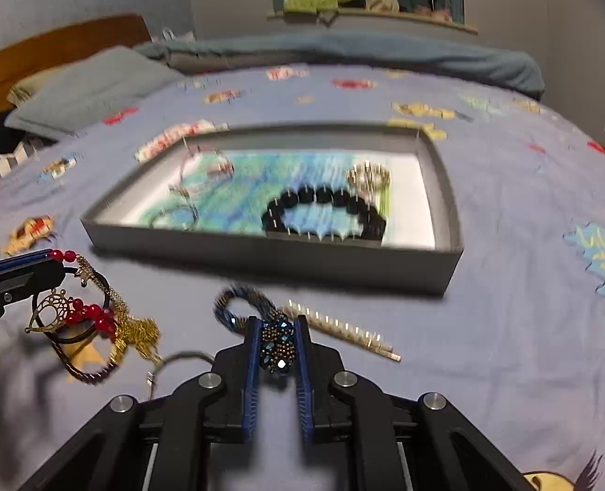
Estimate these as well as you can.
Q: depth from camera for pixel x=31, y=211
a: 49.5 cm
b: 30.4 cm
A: b: 30.4 cm
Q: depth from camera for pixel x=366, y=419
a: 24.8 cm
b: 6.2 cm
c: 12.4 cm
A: b: 6.2 cm
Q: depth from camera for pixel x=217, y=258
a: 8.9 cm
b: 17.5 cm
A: b: 17.5 cm
